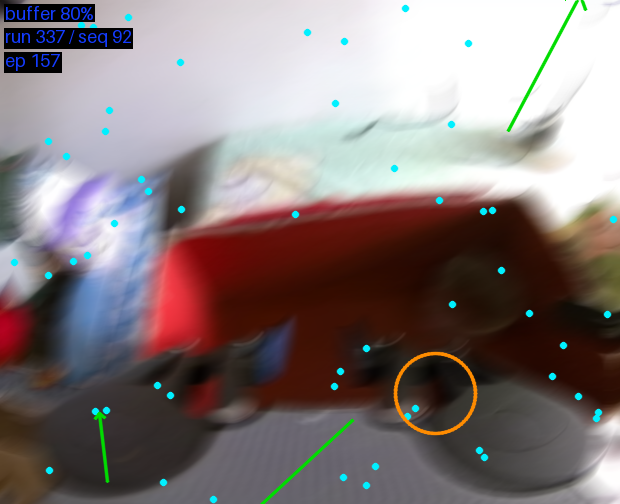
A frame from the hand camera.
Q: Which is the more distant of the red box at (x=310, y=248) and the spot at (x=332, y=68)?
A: spot at (x=332, y=68)
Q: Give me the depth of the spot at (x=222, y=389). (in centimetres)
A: 6.8
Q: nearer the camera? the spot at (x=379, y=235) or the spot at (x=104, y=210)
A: spot at (x=379, y=235)
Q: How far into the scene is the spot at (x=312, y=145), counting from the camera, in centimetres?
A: 47.8
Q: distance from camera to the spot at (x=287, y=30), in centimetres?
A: 37.3
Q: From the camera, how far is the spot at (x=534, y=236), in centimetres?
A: 18.5
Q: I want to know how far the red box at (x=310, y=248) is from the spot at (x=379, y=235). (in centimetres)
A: 5.2
